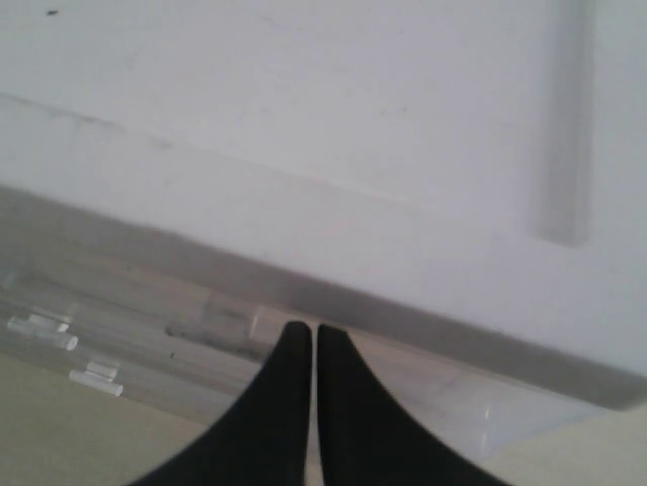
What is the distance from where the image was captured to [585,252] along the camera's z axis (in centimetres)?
8.7

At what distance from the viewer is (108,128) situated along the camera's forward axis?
0.324 ft

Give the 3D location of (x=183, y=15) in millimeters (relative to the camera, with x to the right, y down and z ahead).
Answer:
(-33, -49, 121)

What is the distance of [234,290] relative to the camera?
9.7 cm

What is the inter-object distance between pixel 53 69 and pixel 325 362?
87 millimetres

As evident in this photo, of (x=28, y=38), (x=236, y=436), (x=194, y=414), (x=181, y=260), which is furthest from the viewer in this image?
(x=194, y=414)

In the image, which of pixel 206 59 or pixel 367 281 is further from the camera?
pixel 206 59

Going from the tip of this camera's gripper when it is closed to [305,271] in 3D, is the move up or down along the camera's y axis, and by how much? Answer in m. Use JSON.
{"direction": "up", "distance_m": 0.023}

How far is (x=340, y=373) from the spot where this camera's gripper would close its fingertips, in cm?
3.1

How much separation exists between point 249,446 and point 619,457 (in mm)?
307

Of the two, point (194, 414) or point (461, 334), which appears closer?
point (461, 334)

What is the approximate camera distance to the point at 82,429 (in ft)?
0.94

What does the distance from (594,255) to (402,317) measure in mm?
35

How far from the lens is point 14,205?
0.10 m

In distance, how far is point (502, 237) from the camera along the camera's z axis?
8.8cm

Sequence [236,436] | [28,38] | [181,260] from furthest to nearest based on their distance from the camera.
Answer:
1. [28,38]
2. [181,260]
3. [236,436]

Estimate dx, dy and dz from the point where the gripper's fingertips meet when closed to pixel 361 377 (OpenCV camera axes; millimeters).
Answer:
(8, -4, -31)

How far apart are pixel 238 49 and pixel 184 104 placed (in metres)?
0.02

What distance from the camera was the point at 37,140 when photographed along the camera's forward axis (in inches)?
3.82

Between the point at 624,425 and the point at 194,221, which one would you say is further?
the point at 624,425

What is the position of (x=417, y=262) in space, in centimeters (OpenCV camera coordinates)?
(1.6, 0.7, 8.4)

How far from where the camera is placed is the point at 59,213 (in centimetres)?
9.4

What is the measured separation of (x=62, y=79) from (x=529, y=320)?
0.11 metres

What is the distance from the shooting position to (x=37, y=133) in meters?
0.10

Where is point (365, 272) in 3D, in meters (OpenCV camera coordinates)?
(0.007, 0.009, 0.083)

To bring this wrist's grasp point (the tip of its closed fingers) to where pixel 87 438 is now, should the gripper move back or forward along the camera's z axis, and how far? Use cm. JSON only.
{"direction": "forward", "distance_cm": 16.5}
